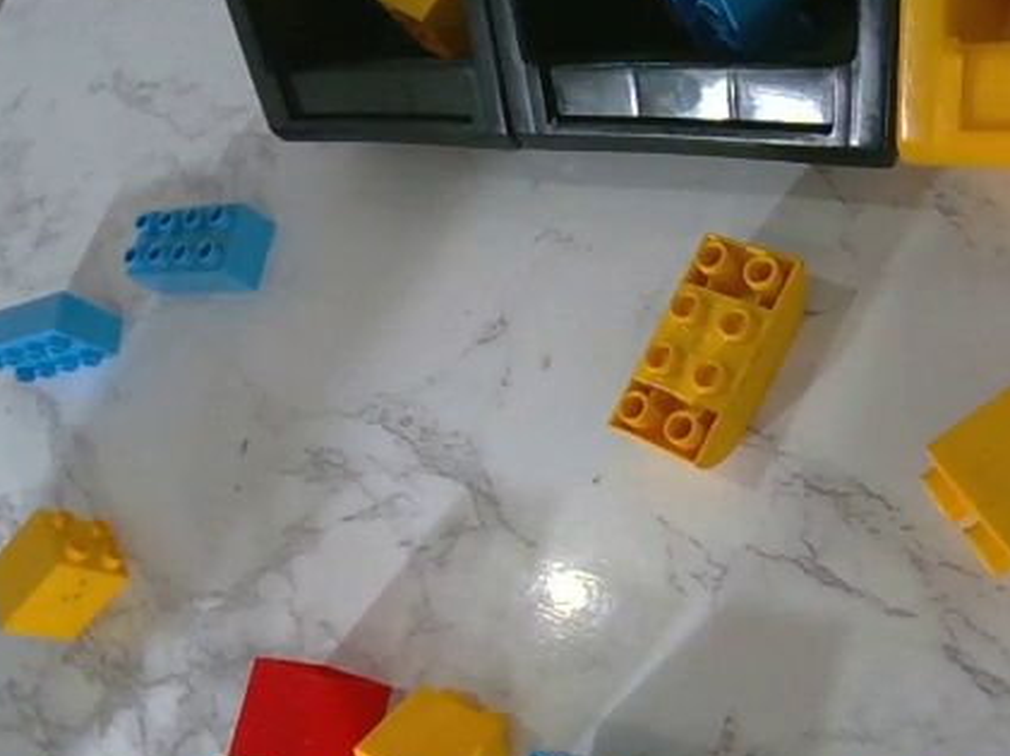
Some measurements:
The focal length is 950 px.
On a centred gripper, which side is a bumper pad against the yellow brick at x=61, y=570 least needed, left or right?
Right.
From the camera's view, does putting your hand on the right side of the yellow block at x=689, y=402 and pushing move the yellow block at x=689, y=402 toward the yellow brick at x=61, y=570?
Yes.
A person stands in front of the camera, facing it. Which of their hands, right or left, is nearer to the yellow block at x=689, y=402?
Left.
